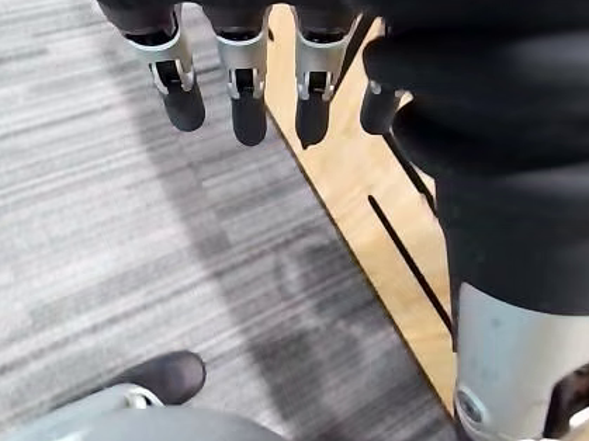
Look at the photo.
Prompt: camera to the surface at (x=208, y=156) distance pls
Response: 71.1 cm.

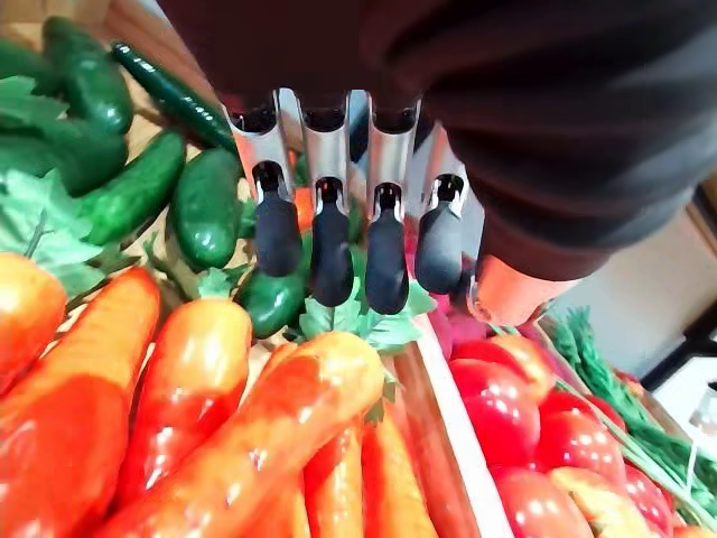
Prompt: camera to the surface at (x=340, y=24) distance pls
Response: 6.3 cm.

